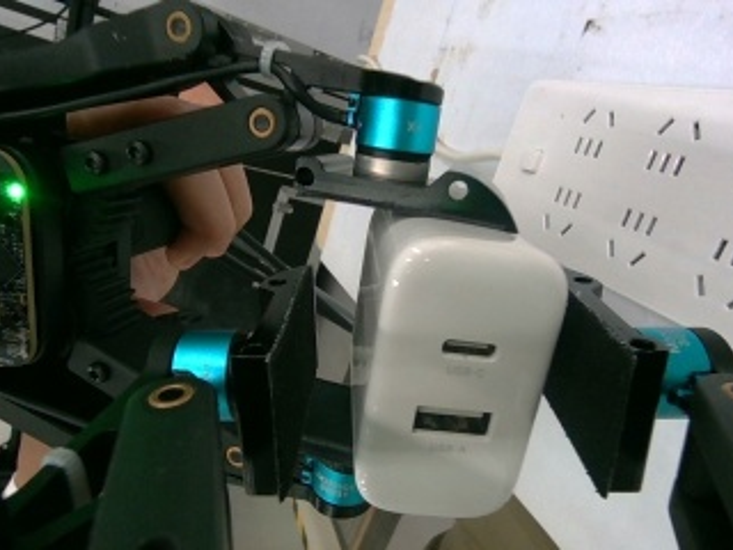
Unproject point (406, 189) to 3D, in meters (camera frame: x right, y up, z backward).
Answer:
(0.006, 0.012, -0.070)

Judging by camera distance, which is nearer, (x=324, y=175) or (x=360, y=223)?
(x=324, y=175)

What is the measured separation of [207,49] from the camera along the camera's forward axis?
77mm

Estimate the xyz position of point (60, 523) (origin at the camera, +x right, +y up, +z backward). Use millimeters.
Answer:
(-38, -31, -62)

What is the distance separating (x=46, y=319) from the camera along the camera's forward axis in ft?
0.292

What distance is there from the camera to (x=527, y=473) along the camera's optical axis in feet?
0.888

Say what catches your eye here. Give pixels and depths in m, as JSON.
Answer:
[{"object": "charger", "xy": [454, 367], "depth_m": 0.062}, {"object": "power strip", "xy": [688, 173], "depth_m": 0.190}]

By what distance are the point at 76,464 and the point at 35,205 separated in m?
0.043

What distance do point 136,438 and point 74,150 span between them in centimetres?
4.8

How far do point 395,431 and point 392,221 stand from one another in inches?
1.14

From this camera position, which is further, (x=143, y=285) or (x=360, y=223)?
(x=360, y=223)

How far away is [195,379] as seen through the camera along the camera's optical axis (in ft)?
0.256

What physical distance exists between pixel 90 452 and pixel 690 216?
205mm

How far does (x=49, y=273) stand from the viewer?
0.088m

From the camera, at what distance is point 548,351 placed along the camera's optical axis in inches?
2.43

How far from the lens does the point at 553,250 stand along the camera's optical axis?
24.4 cm

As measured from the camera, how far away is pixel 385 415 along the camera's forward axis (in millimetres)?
64

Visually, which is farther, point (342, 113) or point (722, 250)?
point (722, 250)
